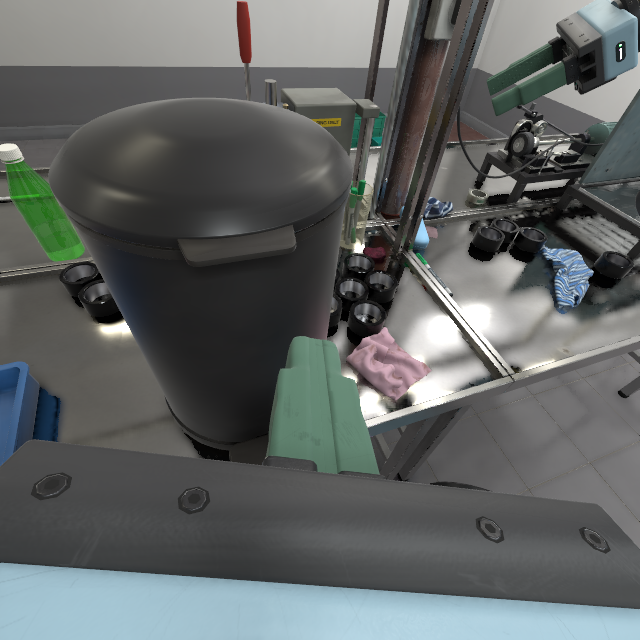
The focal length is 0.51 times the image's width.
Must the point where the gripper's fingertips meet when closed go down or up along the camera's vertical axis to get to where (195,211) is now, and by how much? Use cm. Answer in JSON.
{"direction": "up", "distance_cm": 8.7}

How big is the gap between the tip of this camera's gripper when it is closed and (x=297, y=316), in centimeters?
17.1

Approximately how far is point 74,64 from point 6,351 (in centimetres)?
314.5

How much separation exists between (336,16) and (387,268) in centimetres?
326.2

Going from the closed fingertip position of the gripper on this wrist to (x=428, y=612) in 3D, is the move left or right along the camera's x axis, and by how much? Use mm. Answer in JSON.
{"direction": "right", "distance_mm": 18}

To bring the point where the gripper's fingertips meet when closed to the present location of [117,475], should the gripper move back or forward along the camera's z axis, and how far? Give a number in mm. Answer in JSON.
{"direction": "back", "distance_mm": 97}

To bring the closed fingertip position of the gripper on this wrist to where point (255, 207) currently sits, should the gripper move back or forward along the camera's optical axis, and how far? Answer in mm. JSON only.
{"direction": "forward", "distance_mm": 75}

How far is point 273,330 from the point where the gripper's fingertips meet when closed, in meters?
0.166

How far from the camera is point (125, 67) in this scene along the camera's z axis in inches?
105.84

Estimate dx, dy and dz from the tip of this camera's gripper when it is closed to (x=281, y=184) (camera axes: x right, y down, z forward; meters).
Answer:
(-0.023, -0.112, 0.087)

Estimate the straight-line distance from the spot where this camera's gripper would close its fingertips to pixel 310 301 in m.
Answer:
0.175

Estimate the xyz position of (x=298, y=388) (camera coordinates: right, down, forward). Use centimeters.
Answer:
(-0.7, 2.2, 10.9)

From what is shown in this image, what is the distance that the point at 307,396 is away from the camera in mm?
106

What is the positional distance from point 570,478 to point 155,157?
1.613 meters

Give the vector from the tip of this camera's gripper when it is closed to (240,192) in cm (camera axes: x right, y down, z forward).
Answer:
(-4.9, -10.2, 7.5)

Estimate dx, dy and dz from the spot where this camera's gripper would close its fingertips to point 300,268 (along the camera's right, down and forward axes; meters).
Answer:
(-0.012, -0.059, 0.128)

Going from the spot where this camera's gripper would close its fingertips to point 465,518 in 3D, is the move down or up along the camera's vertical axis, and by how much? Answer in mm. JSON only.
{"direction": "down", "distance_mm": 18}

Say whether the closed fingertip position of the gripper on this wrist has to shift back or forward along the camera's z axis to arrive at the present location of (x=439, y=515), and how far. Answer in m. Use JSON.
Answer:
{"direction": "back", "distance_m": 0.092}

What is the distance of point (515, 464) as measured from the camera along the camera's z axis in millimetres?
1271

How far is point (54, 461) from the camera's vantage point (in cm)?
5.4
